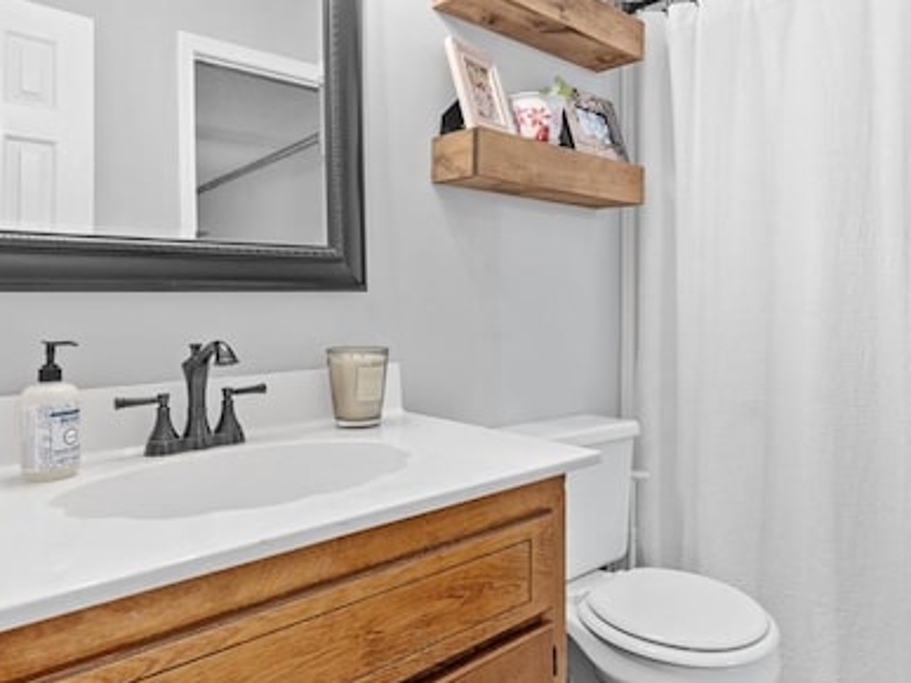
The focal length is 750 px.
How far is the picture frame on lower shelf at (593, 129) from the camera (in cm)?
196.3
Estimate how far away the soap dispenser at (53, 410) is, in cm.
101.8
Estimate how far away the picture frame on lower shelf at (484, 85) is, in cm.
168.3
